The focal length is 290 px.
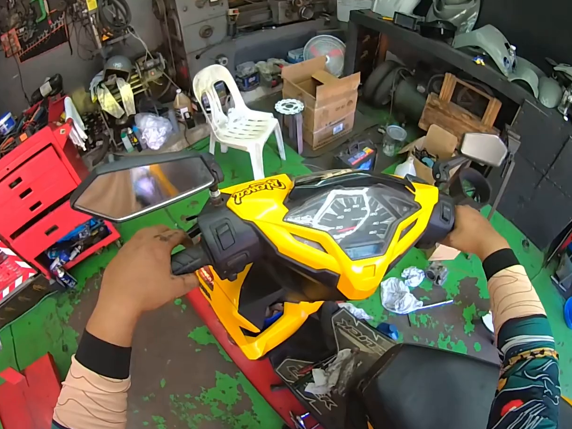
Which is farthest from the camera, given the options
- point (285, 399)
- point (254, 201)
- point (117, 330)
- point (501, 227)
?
point (501, 227)

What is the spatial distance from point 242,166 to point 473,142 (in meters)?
1.73

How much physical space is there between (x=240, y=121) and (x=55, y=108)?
3.999ft

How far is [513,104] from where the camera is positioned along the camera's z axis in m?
1.35

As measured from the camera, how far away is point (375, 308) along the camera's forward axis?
4.735ft

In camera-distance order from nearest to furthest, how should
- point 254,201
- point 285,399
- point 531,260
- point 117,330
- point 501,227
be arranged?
1. point 117,330
2. point 254,201
3. point 285,399
4. point 531,260
5. point 501,227

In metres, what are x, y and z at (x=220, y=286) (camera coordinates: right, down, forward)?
(-0.118, 0.130, 0.502)

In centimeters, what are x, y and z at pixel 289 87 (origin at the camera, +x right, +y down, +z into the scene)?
(2.8, -92.5, 196.9)

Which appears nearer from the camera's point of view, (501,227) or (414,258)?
(414,258)

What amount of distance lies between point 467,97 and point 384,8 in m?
0.95

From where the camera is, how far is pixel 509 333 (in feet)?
0.99

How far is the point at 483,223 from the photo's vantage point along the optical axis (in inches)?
17.27

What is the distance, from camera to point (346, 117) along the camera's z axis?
2180mm

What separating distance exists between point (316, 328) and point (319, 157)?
159.2cm

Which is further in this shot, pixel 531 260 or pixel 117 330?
pixel 531 260

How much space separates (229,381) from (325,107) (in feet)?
5.99

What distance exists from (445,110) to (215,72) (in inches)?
63.34

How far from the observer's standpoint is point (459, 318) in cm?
139.4

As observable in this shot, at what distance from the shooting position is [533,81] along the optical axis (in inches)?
42.81

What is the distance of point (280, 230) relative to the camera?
356 millimetres

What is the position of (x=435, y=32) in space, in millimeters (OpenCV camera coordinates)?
(1009, -1204, 1464)

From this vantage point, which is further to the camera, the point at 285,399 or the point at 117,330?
the point at 285,399

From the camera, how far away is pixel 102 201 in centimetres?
53.0
